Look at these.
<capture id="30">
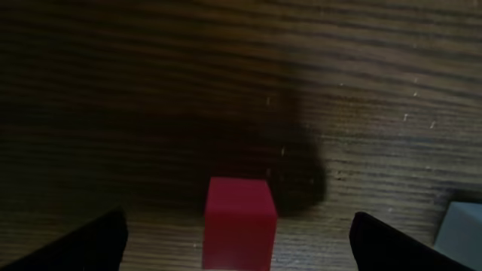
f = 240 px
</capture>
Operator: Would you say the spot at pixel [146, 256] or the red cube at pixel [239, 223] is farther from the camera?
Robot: spot at pixel [146, 256]
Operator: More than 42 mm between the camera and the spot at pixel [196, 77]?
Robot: Yes
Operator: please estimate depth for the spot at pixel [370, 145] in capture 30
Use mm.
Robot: 108
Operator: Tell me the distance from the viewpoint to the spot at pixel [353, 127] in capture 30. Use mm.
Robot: 106
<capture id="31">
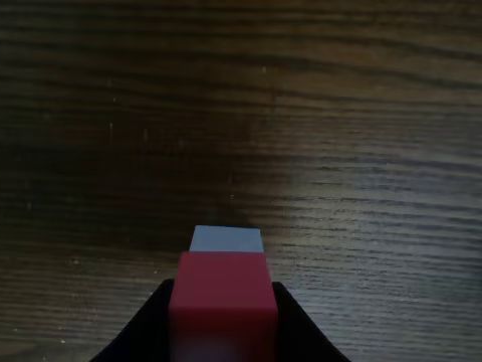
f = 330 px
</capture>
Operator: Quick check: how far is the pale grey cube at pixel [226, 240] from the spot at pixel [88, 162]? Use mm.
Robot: 62
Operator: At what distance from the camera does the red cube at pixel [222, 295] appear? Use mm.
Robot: 81
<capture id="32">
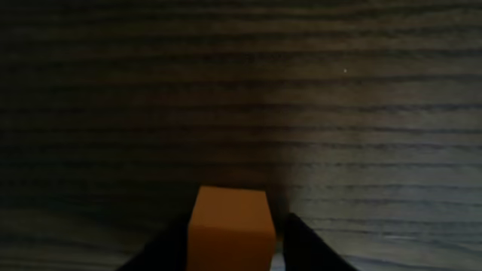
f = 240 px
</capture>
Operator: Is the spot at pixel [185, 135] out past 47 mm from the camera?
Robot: Yes
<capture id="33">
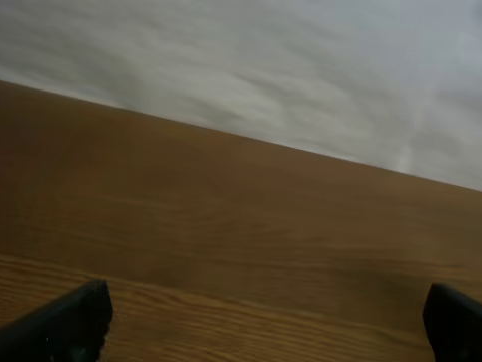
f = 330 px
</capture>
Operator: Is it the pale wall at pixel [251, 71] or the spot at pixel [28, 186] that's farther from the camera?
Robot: pale wall at pixel [251, 71]
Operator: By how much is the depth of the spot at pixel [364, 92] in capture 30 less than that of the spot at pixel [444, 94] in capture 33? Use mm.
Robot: 455
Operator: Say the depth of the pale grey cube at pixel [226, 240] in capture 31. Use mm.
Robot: 118
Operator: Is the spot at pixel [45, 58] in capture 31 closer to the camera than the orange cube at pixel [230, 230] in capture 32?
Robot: No
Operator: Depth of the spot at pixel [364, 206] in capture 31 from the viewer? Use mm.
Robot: 132
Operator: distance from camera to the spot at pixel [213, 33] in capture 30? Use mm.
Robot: 96
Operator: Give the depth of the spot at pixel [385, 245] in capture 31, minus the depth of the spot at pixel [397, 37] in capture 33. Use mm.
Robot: -390
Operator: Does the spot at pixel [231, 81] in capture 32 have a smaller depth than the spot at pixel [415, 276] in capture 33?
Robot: Yes
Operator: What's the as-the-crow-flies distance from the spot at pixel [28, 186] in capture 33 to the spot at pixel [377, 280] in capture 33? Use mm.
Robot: 423
